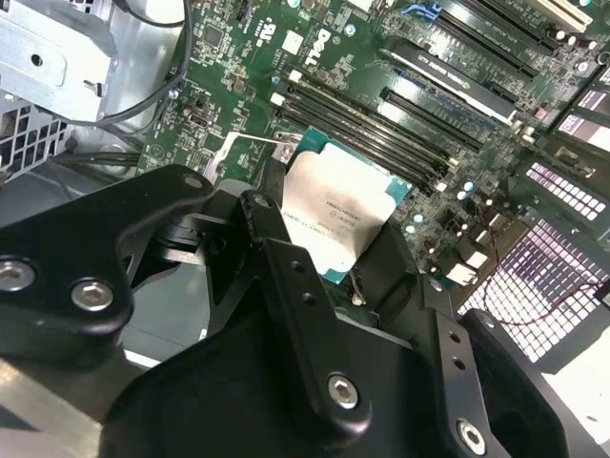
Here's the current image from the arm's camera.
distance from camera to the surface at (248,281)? 9.2 centimetres.
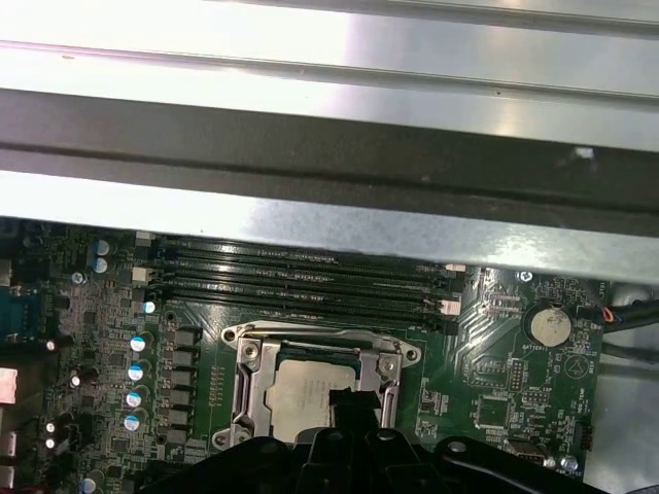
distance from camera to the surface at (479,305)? 21.0 centimetres.
